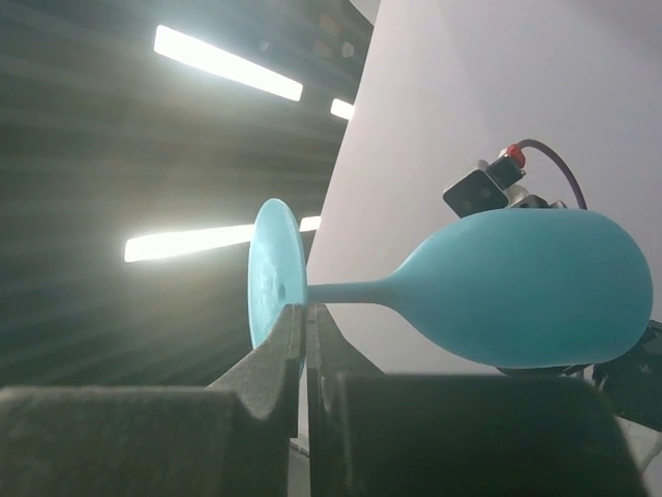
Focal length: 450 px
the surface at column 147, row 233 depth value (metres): 2.08
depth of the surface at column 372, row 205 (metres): 0.85
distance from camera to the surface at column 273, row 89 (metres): 2.40
